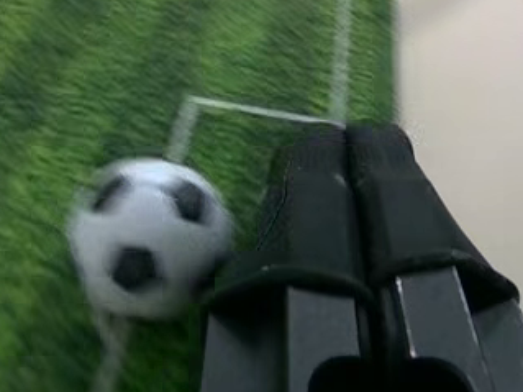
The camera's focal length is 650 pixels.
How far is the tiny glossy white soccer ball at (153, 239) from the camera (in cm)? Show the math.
Physical span ≈ 2.4 cm
Opposite edges: (69, 239), (231, 239)
Span in pixels = 231 − 69 = 162 px
Depth = focal length × physical span ÷ span in pixels = 650 × 2.4 ÷ 162 = 9.6 cm
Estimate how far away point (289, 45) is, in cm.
14.7
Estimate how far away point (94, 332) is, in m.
0.093
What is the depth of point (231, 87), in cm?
13.6
